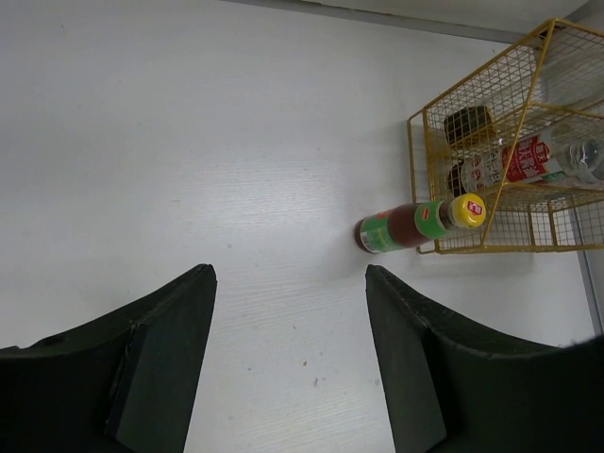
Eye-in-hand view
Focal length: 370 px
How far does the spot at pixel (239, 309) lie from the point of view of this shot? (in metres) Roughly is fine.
0.44

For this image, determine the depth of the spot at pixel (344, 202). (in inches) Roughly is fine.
20

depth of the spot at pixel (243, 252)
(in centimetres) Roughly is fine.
45

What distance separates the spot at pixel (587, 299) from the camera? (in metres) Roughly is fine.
0.68

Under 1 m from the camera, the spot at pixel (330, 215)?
yes

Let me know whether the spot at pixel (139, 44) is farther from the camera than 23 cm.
yes

